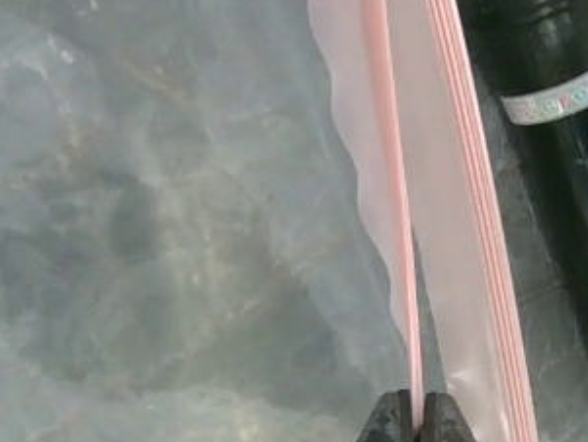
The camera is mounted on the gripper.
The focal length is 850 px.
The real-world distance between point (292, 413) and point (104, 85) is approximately 0.113 m.
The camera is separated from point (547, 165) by 0.266 m.
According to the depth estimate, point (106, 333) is 0.248 m from the camera.
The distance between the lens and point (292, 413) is 0.271 m.
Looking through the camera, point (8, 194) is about 0.235 m away.
